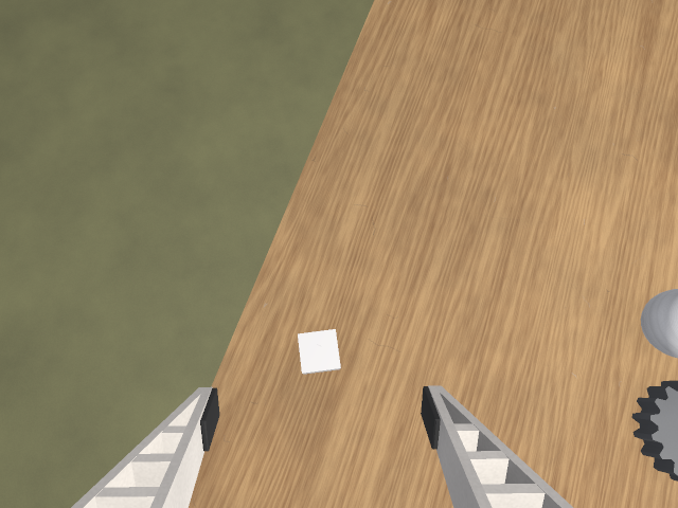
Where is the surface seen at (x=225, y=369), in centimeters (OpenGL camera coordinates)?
(-7.1, -7.2, -27.6)

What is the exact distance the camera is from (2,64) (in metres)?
0.336

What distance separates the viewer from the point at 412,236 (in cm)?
30.4

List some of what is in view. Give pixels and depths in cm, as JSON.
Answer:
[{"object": "block", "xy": [319, 351], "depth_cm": 25.9}]

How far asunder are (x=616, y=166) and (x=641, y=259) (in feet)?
0.223

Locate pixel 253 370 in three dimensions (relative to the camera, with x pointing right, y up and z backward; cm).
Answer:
(-5.3, -7.2, -27.7)

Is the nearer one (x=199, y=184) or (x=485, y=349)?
(x=485, y=349)

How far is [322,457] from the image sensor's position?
26.4 cm

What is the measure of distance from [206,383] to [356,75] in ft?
0.796

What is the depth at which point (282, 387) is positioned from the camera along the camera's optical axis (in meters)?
0.274

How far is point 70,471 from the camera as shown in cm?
25.9

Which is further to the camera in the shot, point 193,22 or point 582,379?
point 193,22

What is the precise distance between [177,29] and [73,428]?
295mm

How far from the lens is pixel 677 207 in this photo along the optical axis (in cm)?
31.5

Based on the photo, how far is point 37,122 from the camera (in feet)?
1.059

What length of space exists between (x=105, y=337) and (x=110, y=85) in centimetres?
18.9

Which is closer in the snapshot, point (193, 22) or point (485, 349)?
point (485, 349)

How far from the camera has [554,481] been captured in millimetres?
265
